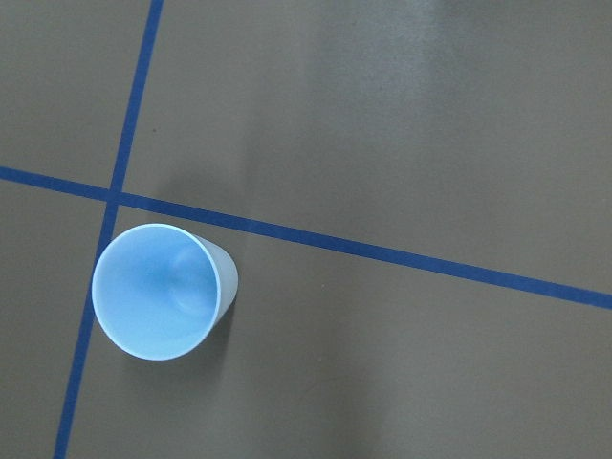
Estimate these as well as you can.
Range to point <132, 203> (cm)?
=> approx. 34.1 centimetres
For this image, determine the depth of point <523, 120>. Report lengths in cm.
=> approx. 31.8 centimetres
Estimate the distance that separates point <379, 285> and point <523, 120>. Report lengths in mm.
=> approx. 158 millimetres
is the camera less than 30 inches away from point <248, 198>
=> yes
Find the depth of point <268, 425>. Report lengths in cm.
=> approx. 32.8 centimetres
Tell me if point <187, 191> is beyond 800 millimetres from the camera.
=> no
